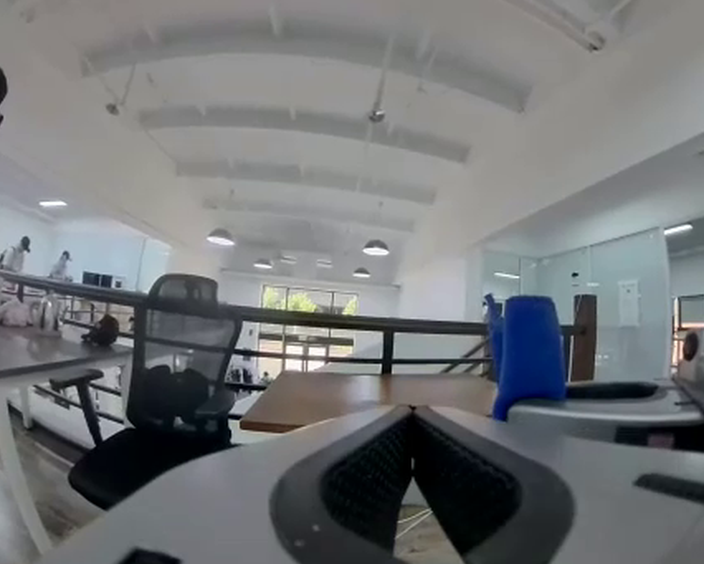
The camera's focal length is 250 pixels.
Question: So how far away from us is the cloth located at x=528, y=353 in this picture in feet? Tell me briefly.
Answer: 0.4 feet from the camera.

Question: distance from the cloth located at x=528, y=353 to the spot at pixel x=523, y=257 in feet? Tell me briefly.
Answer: Looks like 16.6 feet.

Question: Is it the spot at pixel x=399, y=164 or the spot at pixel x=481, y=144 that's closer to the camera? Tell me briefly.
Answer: The spot at pixel x=481, y=144 is nearer the lens.

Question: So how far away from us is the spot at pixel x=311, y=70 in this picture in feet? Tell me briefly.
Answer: I'd say 8.0 feet.

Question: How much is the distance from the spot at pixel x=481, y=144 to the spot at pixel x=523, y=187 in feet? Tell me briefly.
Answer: Approximately 4.5 feet.

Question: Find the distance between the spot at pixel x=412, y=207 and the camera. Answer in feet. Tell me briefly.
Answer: Maybe 16.8 feet.

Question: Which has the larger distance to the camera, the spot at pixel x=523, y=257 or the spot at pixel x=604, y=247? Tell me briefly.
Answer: I'd go with the spot at pixel x=523, y=257.

